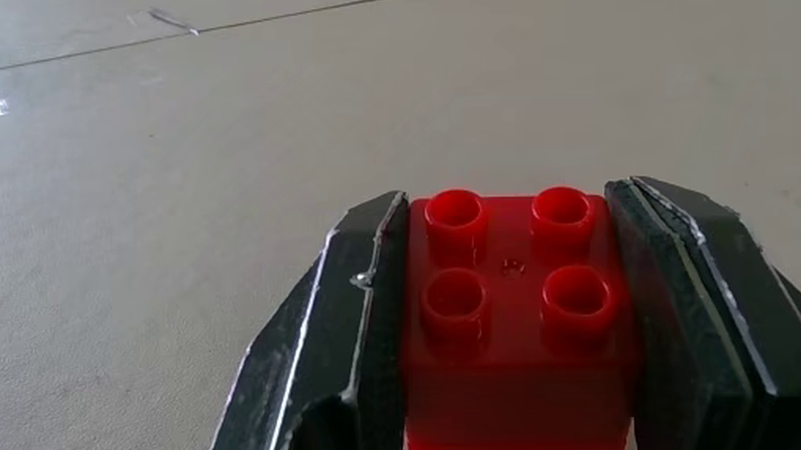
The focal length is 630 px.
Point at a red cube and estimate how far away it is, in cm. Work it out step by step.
Location: (515, 337)
Edge pixels: (404, 349), (637, 342)
Apparent size = sqrt((637 - 404)**2 + (349 - 342)**2) = 233 px
Actual size ~ 2.8 cm
Distance from the camera = focal length * actual size / apparent size = 630 * 2.8 / 233 = 7.6 cm
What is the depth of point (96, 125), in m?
0.178
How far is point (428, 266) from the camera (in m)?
0.084
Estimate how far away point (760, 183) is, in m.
0.153
